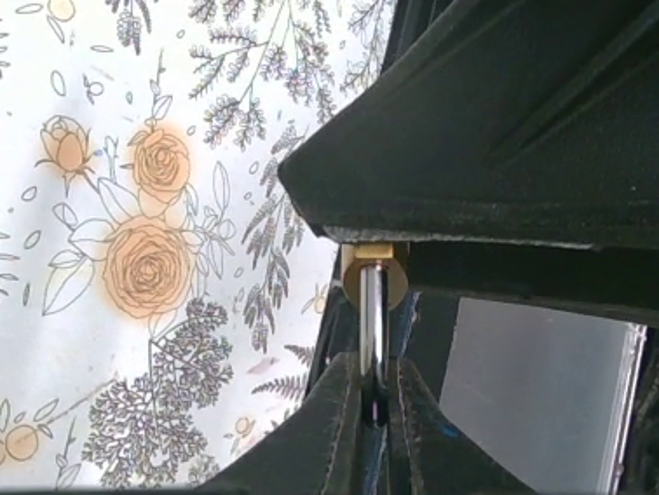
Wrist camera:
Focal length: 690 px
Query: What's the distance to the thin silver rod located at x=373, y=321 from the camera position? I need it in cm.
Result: That's 11.8 centimetres.
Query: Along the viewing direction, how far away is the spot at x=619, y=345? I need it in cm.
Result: It's roughly 73.4 centimetres from the lens.
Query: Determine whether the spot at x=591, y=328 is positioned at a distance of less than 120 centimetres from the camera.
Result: Yes.
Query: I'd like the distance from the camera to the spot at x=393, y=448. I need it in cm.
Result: Roughly 9.9 centimetres from the viewpoint.
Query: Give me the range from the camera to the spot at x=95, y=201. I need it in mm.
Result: Maybe 258 millimetres.
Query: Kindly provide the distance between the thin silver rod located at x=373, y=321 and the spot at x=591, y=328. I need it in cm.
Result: roughly 60.3 centimetres
